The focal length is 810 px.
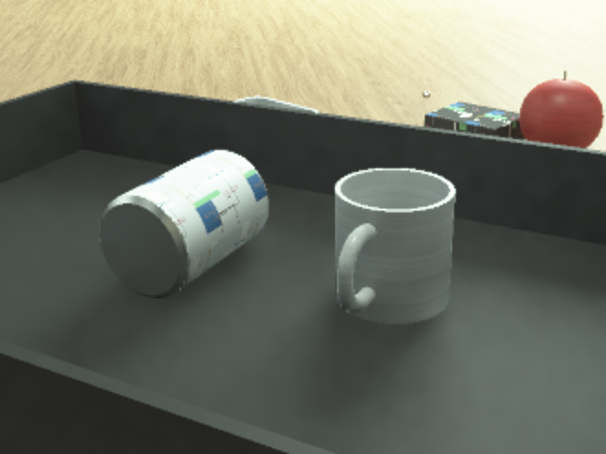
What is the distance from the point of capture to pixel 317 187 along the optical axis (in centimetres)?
72.6

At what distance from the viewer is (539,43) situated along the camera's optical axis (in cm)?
133.2

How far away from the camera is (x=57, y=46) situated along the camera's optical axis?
136.4 cm

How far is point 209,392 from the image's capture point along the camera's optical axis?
0.46 meters

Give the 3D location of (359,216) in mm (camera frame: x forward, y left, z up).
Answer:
(498, -35, 7)

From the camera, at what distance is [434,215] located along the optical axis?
0.49m

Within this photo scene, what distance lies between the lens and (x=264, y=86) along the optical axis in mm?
1092

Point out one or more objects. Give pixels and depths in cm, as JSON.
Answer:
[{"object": "can", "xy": [183, 222], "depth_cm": 52.6}, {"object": "mug", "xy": [394, 244], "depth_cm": 49.6}]

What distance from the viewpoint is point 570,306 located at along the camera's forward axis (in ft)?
1.75

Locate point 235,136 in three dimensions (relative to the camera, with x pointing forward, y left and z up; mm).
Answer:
(749, 63, 85)

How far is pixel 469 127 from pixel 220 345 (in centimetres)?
43.3

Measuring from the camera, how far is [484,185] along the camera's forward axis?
0.65m
